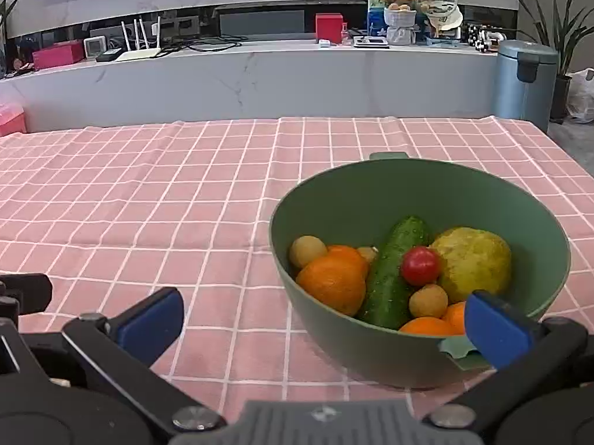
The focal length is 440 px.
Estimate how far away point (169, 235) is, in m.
0.41
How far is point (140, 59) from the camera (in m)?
1.76
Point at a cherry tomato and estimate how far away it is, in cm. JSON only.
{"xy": [420, 265], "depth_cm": 28.1}
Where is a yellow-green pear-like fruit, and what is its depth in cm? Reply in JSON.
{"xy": [475, 265], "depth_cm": 28.3}
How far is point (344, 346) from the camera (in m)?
0.22
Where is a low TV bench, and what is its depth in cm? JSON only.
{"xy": [245, 76], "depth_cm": 180.0}
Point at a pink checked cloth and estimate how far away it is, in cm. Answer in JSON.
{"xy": [158, 204], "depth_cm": 46.3}
